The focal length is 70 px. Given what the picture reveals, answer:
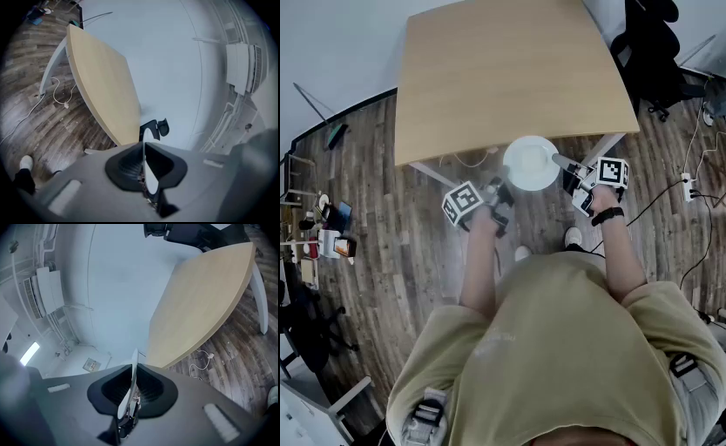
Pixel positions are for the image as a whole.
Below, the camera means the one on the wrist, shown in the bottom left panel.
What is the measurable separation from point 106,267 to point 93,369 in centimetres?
279.3

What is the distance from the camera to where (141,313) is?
4.065 ft

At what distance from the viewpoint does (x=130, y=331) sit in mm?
1581

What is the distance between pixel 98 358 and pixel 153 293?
2.636 meters

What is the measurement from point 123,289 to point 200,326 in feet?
3.770

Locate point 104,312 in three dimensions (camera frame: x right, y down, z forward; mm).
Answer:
(-727, -478, 1345)

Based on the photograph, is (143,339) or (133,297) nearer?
(133,297)

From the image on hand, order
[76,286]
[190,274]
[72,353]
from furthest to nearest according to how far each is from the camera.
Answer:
1. [72,353]
2. [76,286]
3. [190,274]

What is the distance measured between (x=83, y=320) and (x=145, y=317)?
1.672 m

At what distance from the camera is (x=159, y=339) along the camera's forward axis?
62.5 centimetres

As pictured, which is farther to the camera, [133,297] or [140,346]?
[140,346]

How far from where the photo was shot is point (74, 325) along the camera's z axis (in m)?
1.789

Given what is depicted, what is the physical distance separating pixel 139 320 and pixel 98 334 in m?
1.310

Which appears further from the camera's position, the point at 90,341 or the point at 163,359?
the point at 90,341

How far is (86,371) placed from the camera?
192.9 centimetres

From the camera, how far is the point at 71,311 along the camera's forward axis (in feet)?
4.657

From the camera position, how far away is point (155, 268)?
0.728 metres

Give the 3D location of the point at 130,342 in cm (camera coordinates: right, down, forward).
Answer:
(-22.1, 19.8, 184.8)

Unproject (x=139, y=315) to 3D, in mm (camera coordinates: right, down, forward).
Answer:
(10, -370, 1267)

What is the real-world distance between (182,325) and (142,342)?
143.0 cm

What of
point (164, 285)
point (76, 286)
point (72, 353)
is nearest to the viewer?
point (164, 285)

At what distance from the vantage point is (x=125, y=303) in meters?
1.163

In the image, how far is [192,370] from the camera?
0.852 m
